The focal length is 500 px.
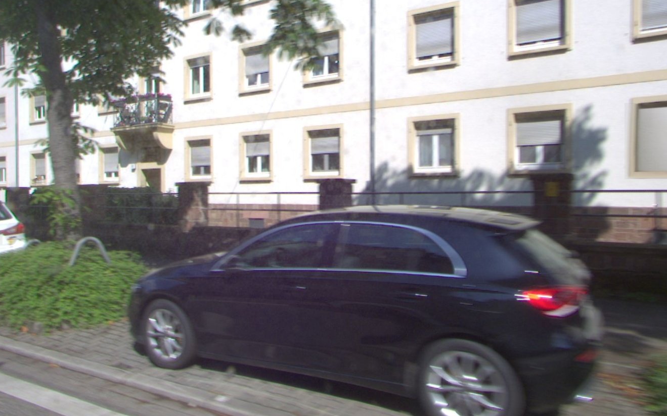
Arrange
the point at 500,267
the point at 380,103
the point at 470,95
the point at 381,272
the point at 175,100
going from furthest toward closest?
the point at 175,100, the point at 380,103, the point at 470,95, the point at 381,272, the point at 500,267

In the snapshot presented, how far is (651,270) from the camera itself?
22.0 ft

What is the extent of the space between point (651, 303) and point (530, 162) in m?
7.13

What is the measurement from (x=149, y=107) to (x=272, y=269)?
16501mm

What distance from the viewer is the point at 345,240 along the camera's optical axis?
13.0ft

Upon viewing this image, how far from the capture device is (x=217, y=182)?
59.6 ft

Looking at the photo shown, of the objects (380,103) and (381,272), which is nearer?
(381,272)

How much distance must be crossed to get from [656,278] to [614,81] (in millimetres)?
7083

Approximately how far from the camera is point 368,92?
15.2 metres

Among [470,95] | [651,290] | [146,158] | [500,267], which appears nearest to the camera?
[500,267]

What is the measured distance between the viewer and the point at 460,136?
13881 mm

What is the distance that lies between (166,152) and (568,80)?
1428cm

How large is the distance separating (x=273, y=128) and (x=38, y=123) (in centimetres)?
1434

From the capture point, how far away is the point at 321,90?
16.0 m

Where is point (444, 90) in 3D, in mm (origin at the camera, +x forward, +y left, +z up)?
(14068, -3083, 3186)

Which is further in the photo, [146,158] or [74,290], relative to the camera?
[146,158]

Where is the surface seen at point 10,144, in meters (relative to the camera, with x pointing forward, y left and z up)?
(24.95, 16.90, 3.22)

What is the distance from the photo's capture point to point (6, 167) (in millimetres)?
25538

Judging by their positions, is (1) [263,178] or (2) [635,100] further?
(1) [263,178]

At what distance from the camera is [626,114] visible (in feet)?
39.6

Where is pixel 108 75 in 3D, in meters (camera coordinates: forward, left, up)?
(9.28, 4.33, 2.45)

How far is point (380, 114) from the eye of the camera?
15027 mm

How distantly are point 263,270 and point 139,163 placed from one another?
17.9 meters
